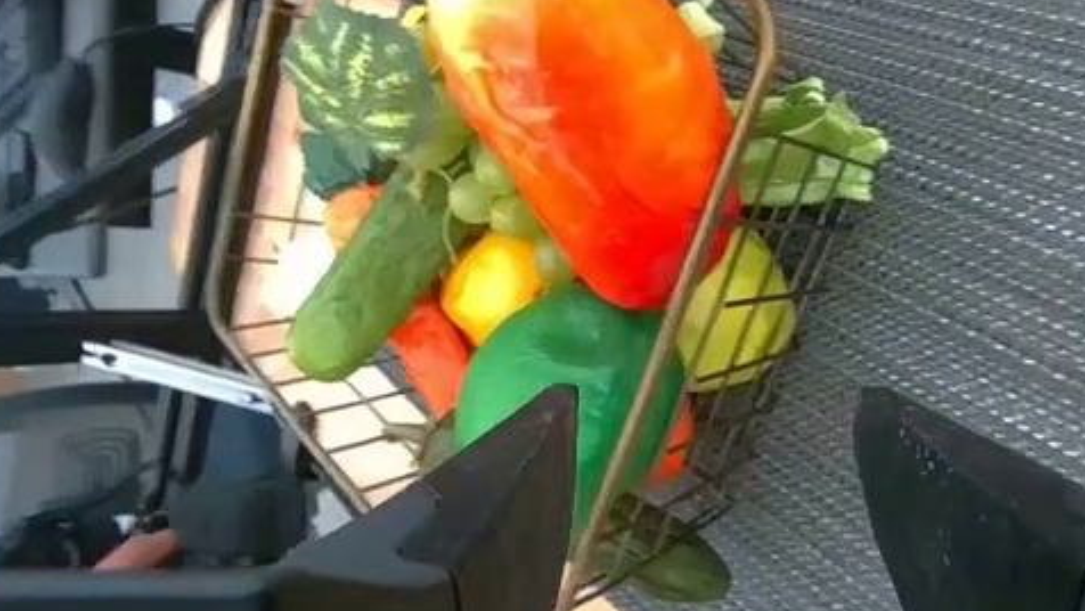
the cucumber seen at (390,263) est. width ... 31 mm.
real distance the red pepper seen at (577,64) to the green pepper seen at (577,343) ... 87 mm.
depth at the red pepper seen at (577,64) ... 165 mm.
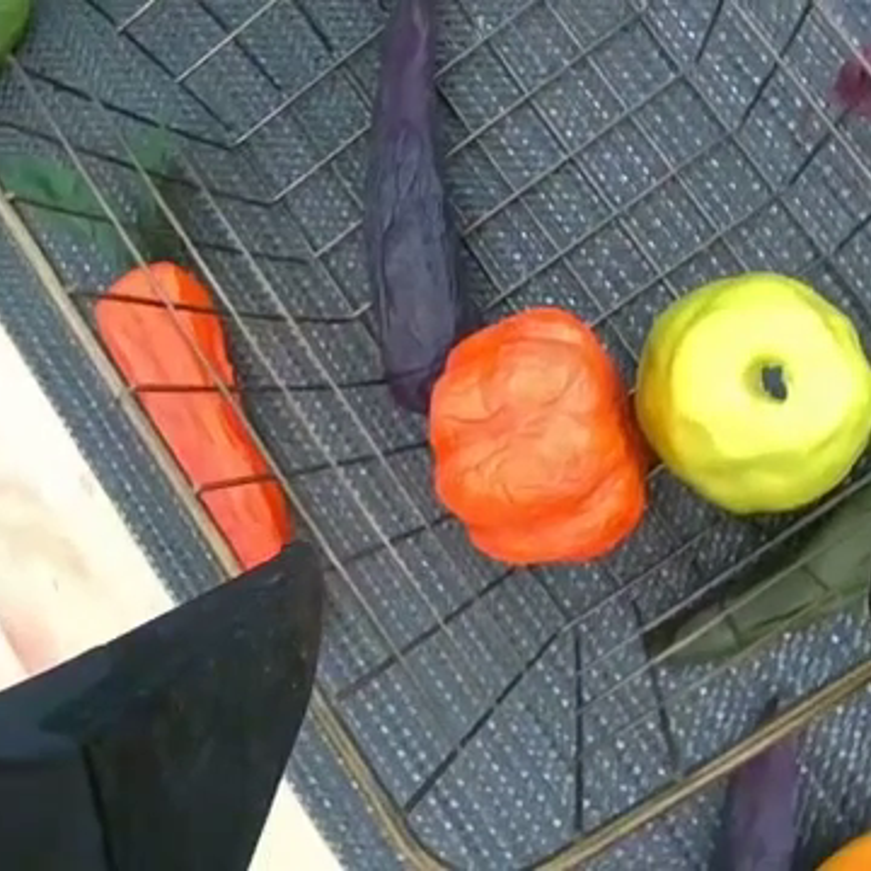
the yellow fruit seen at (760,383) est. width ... 70 mm.
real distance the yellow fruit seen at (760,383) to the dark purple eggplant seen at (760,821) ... 148 mm.
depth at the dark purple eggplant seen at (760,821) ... 258 mm.
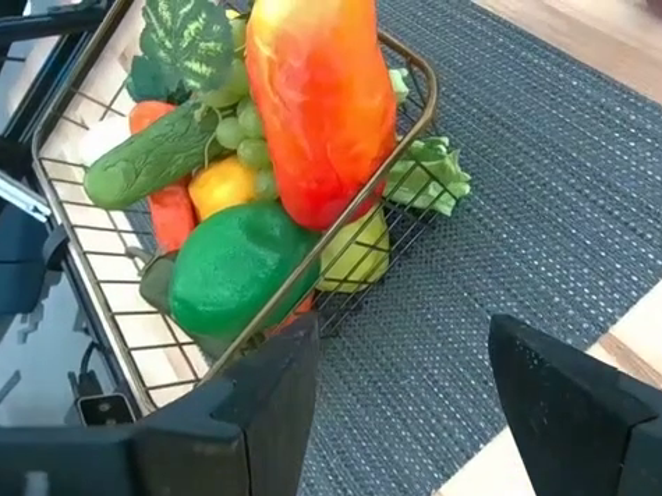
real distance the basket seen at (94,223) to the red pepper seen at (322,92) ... 455 mm.
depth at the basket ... 521 mm.
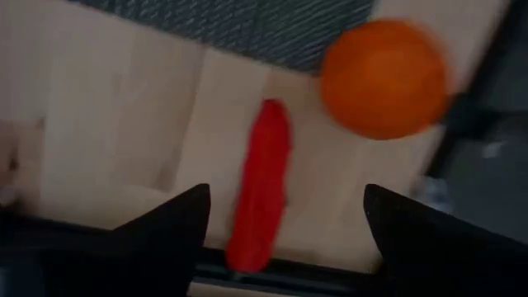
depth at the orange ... 138 mm.
